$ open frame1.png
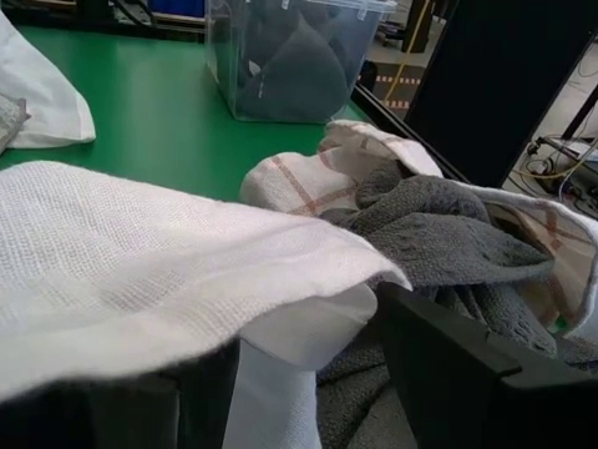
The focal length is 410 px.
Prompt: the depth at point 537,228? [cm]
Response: About 23.0 cm from the camera.

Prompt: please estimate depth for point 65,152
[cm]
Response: I'd say 35.5 cm.

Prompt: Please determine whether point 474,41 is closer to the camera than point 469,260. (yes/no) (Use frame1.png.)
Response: No

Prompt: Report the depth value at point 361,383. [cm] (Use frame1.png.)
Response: Depth: 18.0 cm.

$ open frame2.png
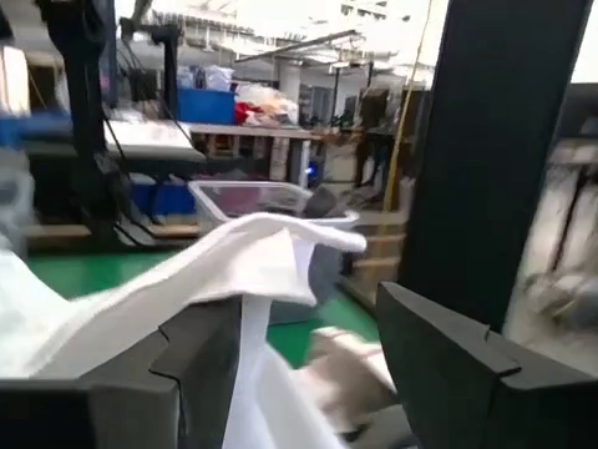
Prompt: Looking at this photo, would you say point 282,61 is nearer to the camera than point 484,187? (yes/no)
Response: No

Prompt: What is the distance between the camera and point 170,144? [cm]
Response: Depth: 106.6 cm.

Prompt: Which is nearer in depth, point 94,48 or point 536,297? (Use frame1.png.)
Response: That's point 536,297.

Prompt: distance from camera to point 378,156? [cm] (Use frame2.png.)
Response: Looks like 438.7 cm.

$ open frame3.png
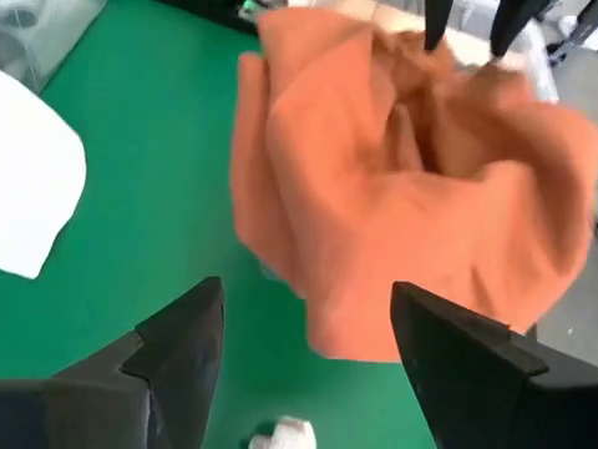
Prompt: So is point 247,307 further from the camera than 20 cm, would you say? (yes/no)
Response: Yes

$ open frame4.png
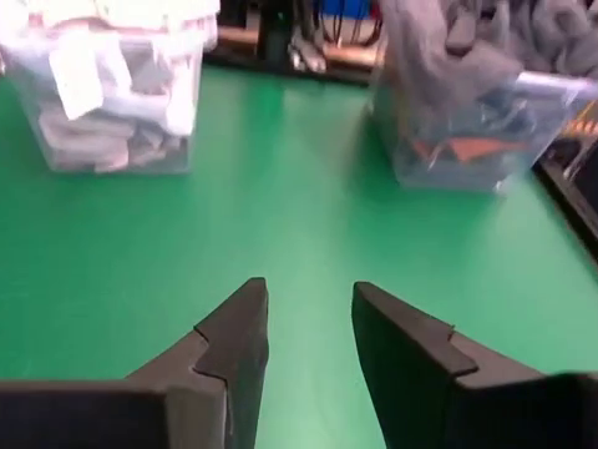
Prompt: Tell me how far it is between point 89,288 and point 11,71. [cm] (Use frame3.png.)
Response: Best guess: 20.6 cm.

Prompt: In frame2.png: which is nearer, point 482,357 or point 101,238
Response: Looks like point 482,357.

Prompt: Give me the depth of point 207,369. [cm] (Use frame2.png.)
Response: Point 207,369 sits about 6.9 cm away.

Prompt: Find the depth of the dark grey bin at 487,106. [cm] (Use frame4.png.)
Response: It's 40.8 cm away.

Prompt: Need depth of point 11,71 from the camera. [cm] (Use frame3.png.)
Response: It's 33.3 cm away.

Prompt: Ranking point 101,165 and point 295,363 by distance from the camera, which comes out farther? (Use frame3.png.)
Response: The farther one is point 101,165.

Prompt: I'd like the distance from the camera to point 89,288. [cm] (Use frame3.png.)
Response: Depth: 30.6 cm.

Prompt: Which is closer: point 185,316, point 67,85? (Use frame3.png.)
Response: Point 185,316 is nearer.

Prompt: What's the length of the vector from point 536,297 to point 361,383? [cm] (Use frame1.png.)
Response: 11.6 cm or so.

